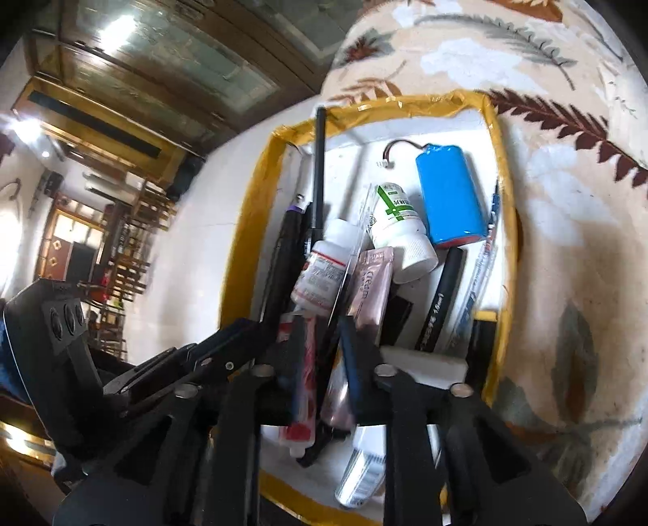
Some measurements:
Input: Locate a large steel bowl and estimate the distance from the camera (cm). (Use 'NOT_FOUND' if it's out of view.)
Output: NOT_FOUND
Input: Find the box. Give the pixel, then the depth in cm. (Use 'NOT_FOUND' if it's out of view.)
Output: [496, 134], 9.9 cm
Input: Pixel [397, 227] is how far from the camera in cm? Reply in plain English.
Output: From the lens, pixel [397, 227] is about 13.1 cm away.
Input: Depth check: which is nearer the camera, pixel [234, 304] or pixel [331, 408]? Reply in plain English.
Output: When pixel [234, 304] and pixel [331, 408] are compared by distance to the camera, the closer is pixel [331, 408].
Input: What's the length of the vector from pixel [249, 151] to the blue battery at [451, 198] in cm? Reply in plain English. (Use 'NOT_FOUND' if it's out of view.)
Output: A string stretched from pixel [249, 151] to the blue battery at [451, 198] would measure 162.2 cm.
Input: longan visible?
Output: no
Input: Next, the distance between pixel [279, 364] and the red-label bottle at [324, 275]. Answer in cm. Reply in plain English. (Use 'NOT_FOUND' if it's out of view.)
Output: The distance separating pixel [279, 364] and the red-label bottle at [324, 275] is roughly 7.6 cm.
